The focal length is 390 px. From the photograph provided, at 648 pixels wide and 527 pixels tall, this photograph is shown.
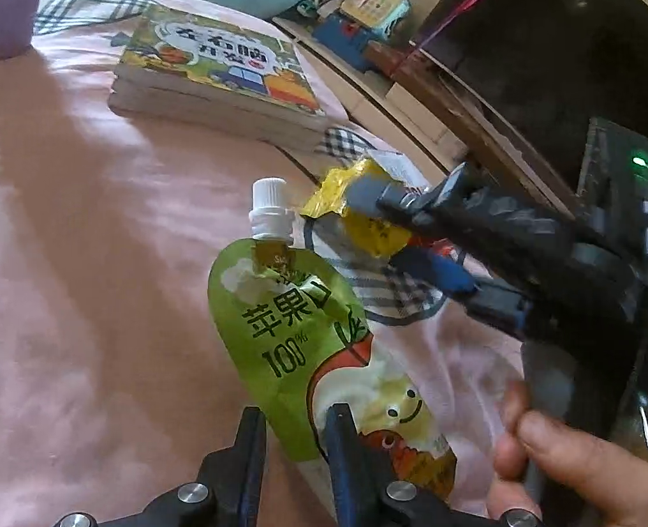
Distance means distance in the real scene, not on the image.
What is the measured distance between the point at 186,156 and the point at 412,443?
0.635 ft

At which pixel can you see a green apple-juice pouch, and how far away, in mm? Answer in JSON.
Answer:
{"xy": [322, 352], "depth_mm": 138}

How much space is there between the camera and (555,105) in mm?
1024

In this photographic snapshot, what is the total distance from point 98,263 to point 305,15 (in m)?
1.601

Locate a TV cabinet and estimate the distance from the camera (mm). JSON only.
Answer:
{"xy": [460, 112], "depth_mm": 1081}

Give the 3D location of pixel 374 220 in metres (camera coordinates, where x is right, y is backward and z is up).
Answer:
(0.025, -0.192, 0.021)

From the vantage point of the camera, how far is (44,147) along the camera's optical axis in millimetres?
168

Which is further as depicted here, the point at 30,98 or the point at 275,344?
the point at 30,98

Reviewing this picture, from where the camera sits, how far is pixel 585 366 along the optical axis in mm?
118

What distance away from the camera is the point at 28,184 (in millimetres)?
149

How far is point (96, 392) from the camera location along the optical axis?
114mm

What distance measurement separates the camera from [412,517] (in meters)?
0.065

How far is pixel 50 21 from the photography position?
25.3cm

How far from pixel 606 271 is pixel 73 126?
261 millimetres

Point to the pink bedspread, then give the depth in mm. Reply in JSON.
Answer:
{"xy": [2, 262], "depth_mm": 121}

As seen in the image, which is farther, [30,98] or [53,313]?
[30,98]

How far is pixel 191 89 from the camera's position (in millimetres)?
224

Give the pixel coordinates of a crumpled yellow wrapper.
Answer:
(338, 206)

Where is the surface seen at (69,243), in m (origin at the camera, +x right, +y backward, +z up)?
(-0.108, -0.144, 0.012)

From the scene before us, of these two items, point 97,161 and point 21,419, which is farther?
point 97,161

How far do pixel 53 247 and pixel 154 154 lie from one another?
0.292ft
